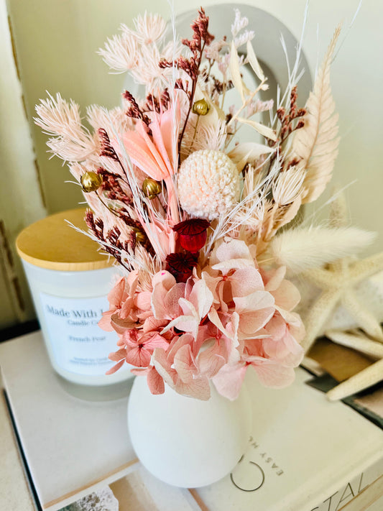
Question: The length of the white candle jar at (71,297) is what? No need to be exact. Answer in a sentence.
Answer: It comes to about 0.13 m.

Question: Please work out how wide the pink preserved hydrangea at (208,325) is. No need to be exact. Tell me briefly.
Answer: Best guess: 0.10 m.

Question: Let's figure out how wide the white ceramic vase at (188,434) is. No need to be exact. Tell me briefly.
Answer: 0.08 m, roughly.

